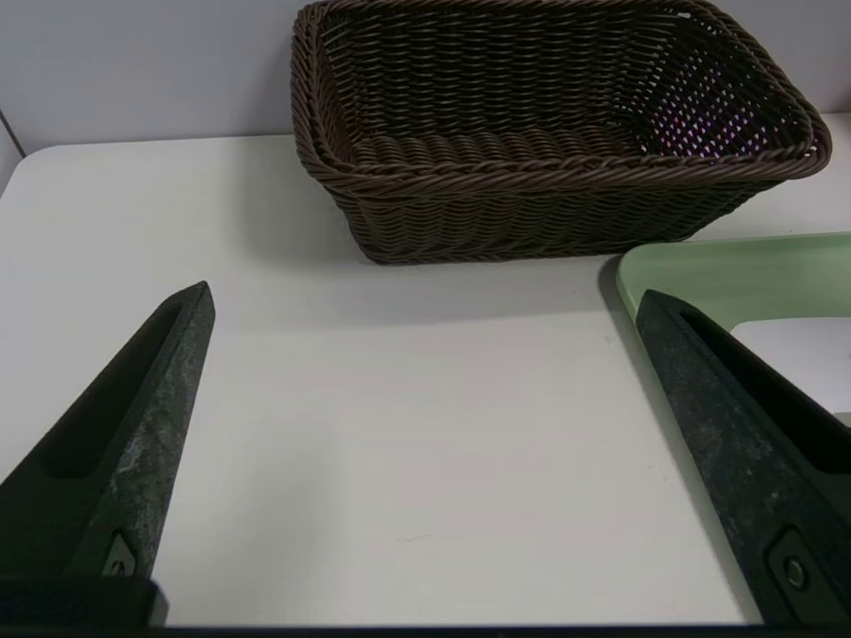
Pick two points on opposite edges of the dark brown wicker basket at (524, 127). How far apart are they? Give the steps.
Physical size ~ 29.3 cm
Edges: (294, 131), (827, 131)
Size in the image = 827 - 294 = 533 px
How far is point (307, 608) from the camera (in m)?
0.252
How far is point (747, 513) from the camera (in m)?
0.085
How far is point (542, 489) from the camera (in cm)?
28.7
